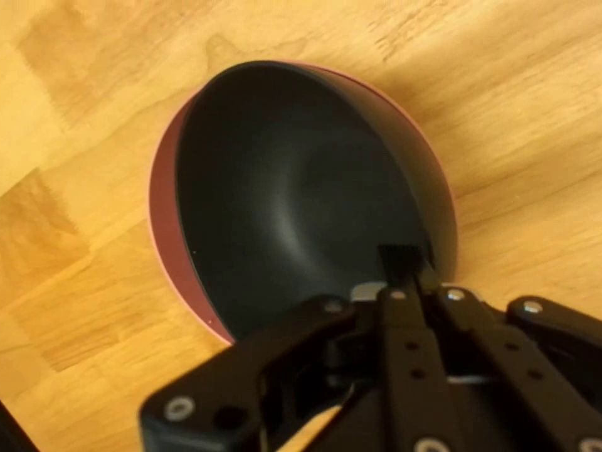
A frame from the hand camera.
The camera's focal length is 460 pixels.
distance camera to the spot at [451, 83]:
10.0 in.
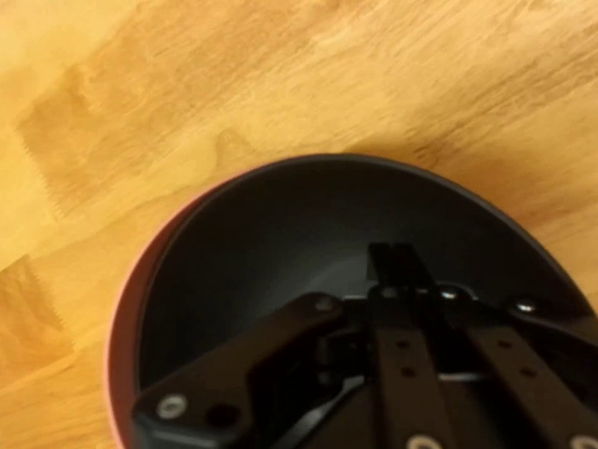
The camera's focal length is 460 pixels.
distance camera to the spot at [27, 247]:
12.9 in.
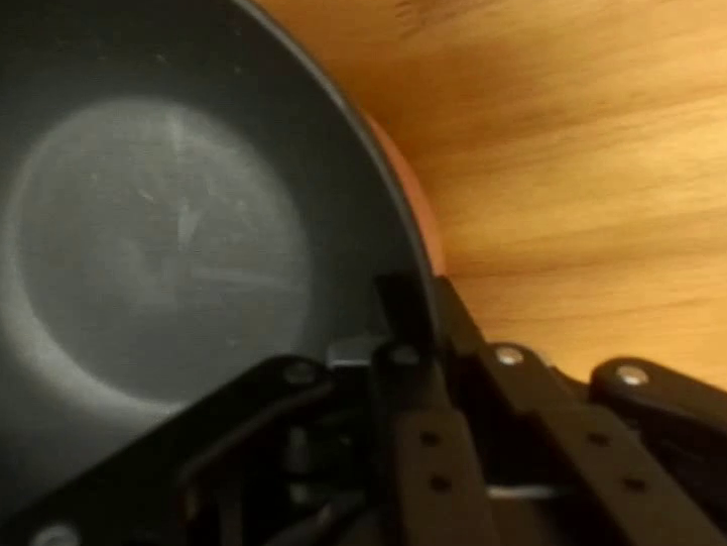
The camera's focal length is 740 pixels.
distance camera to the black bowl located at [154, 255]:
8.1 in.
